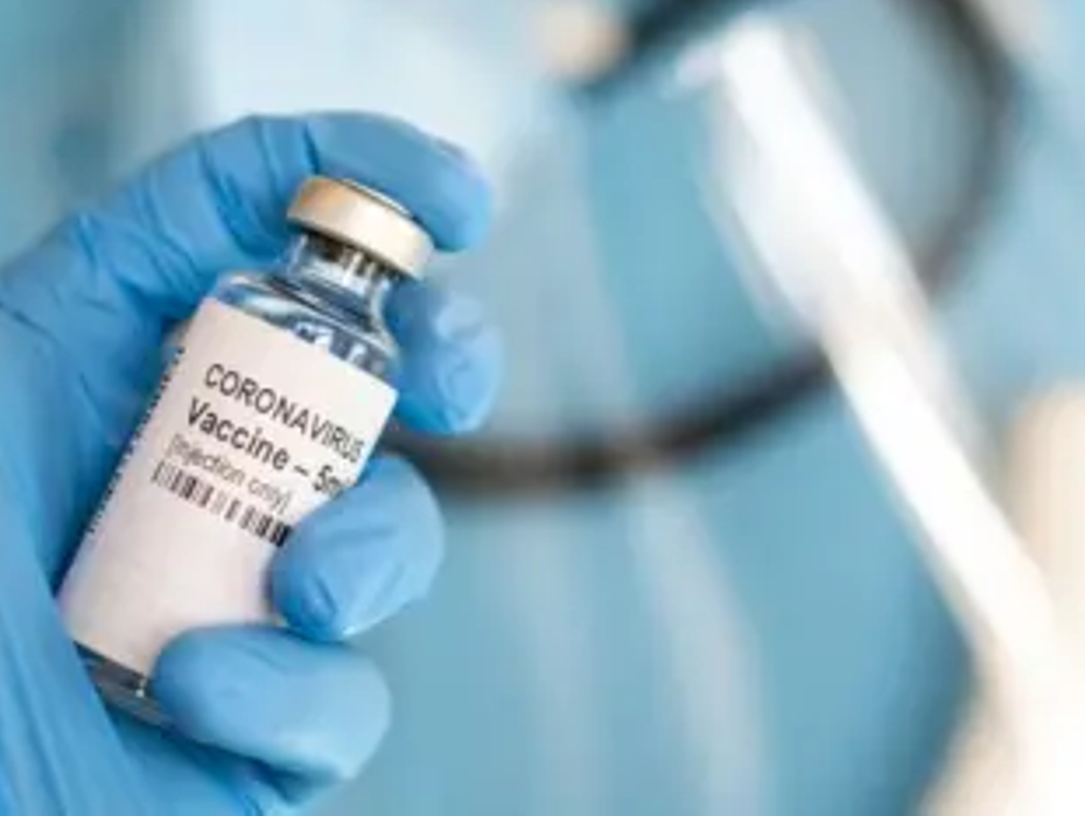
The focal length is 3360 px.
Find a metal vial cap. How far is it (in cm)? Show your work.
Pixel: (362, 222)
Edge pixels: (295, 190), (432, 253)
Size in pixels = sqrt((432 - 295)^2 + (253 - 190)^2) = 151 px
Physical size ≈ 1.7 cm
Depth = focal length * physical size / size in pixels = 3360 * 1.7 / 151 = 37.8 cm
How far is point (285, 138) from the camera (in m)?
0.441
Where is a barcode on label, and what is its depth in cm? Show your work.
Pixel: (222, 502)
Edge pixels: (155, 471), (285, 537)
Size in pixels = sqrt((285 - 155)^2 + (537 - 471)^2) = 146 px
Physical size ≈ 1.6 cm
Depth = focal length * physical size / size in pixels = 3360 * 1.6 / 146 = 36.8 cm
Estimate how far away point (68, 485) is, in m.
0.428
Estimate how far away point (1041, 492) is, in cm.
54.9
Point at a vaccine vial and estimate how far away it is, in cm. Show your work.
Pixel: (243, 439)
Edge pixels: (103, 691), (390, 201)
Size in pixels = sqrt((390 - 103)^2 + (691 - 201)^2) = 568 px
Physical size ≈ 6.5 cm
Depth = focal length * physical size / size in pixels = 3360 * 6.5 / 568 = 38.5 cm
